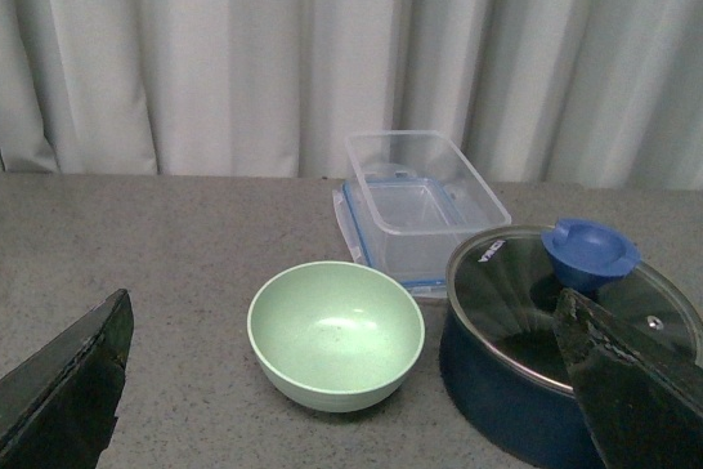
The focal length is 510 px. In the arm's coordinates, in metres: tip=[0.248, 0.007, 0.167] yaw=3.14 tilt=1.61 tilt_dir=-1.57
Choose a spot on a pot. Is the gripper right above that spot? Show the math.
Pot: at (504, 373)
Spot straight below the gripper: below the picture
Offset right in the picture ≈ 0.125 m
Offset up in the picture ≈ 0.156 m
Picture right, in the arm's axes = (cos(yaw), sin(yaw)) = (cos(3.14), sin(3.14)) = (-1.000, 0.002)
Picture up, in the arm's axes = (-sin(yaw), cos(yaw)) = (-0.002, -1.000)
Move = offset right × picture right + offset up × picture up = 0.125 × (-1.000, 0.002) + 0.156 × (-0.002, -1.000) = (-0.125, -0.156) m
Goal = tip + move = (0.248, 0.007) + (-0.125, -0.156) = (0.123, -0.149) m
Length of the move = √((-0.125)² + (-0.156)²) = 0.200 m
Lined up (within 0.02 m)? 0.200 ≥ 0.02, so no
